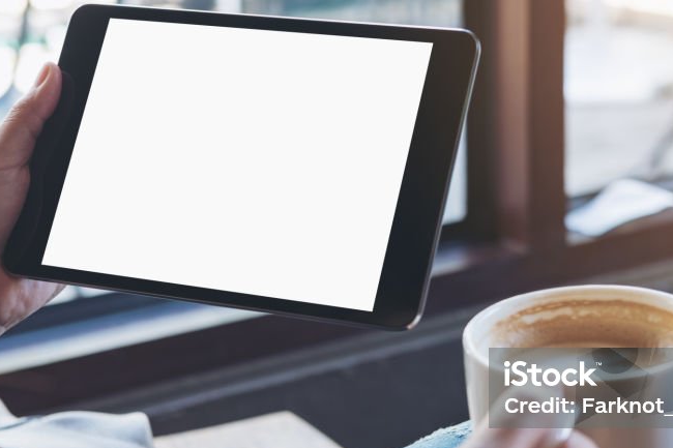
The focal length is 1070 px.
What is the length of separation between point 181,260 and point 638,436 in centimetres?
39

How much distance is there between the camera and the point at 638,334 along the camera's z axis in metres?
0.56

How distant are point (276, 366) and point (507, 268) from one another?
432 millimetres

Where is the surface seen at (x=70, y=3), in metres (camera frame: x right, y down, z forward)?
(-0.42, -0.35, 1.72)

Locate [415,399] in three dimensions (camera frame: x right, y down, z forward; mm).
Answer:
(130, 289, 1741)

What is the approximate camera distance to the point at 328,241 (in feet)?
2.38

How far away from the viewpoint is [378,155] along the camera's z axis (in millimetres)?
720

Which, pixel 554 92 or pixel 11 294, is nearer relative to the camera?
pixel 11 294

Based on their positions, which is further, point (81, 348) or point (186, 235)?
point (81, 348)

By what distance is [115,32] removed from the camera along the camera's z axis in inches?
32.4

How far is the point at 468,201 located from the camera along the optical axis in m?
1.89

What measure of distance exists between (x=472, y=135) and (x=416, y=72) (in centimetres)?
115

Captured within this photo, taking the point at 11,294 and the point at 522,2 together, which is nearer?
the point at 11,294

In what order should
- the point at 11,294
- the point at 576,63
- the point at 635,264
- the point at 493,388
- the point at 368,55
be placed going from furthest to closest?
the point at 576,63 > the point at 635,264 > the point at 11,294 > the point at 368,55 > the point at 493,388

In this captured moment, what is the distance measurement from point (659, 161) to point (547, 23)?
0.79m

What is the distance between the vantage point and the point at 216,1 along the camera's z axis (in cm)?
198

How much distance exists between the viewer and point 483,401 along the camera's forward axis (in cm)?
51

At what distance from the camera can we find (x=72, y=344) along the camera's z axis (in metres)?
1.63

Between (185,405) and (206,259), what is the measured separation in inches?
36.3

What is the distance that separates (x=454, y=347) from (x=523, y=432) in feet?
4.42

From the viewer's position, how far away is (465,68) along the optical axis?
0.71 m

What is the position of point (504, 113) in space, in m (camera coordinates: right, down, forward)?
(0.29, -0.19, 1.81)

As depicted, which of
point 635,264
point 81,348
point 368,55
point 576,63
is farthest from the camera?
point 576,63
